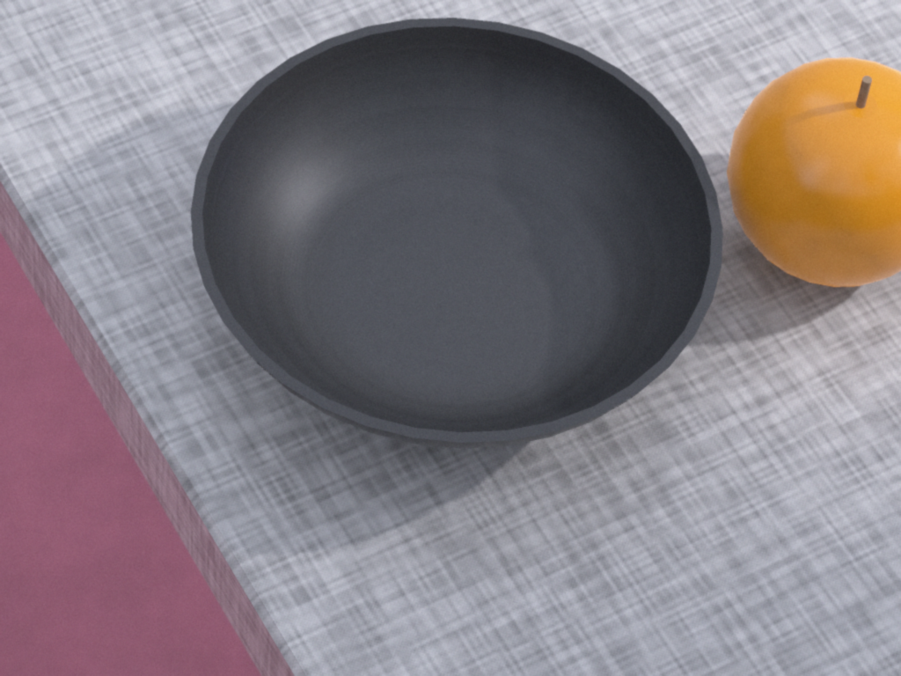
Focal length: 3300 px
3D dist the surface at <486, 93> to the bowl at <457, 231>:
40 millimetres
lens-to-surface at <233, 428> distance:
843 millimetres
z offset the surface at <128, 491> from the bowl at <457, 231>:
786 millimetres
